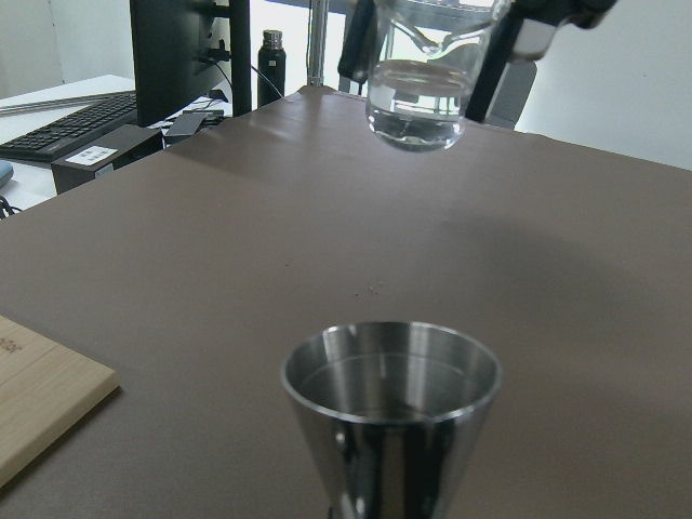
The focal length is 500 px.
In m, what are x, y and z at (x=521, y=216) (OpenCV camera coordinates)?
(0.273, -0.071, 0.784)

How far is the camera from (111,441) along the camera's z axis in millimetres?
376

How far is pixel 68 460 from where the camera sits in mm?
359

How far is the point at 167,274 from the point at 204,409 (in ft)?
0.658

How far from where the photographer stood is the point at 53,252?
0.569 m

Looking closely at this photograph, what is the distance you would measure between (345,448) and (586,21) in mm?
170

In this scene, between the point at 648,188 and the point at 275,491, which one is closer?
the point at 275,491

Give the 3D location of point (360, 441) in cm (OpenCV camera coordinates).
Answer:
(0.3, 3.5, 9.7)

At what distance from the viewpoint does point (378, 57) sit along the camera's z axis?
18.5cm

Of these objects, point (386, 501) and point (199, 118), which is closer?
point (386, 501)

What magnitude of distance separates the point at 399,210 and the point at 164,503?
523 millimetres

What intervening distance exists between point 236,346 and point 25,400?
0.171 m

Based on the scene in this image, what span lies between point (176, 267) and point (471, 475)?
0.377m

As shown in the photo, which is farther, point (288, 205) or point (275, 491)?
point (288, 205)

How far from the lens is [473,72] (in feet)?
0.582

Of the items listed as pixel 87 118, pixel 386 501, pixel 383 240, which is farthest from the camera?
pixel 87 118

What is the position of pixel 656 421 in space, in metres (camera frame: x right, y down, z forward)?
(0.282, 0.144, 0.454)

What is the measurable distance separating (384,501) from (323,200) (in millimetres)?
666

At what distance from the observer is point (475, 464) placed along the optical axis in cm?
39.5

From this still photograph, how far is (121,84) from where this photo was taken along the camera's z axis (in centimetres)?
143.7

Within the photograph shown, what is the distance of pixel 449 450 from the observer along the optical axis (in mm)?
100

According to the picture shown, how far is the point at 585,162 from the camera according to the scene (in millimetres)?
1036

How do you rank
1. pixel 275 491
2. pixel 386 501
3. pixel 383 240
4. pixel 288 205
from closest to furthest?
pixel 386 501 → pixel 275 491 → pixel 383 240 → pixel 288 205
